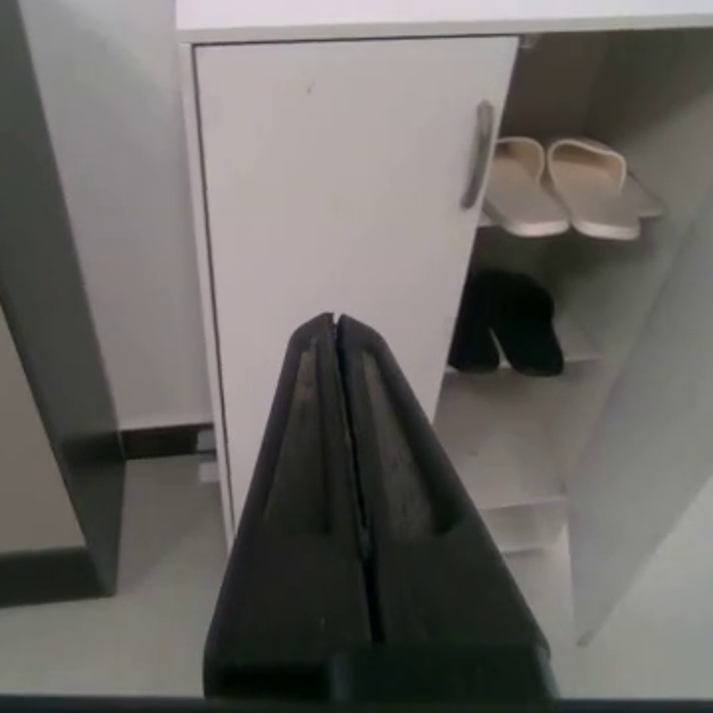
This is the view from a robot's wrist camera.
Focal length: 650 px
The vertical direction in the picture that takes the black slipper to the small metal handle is up.
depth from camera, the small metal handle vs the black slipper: closer
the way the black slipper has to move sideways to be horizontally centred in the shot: left.
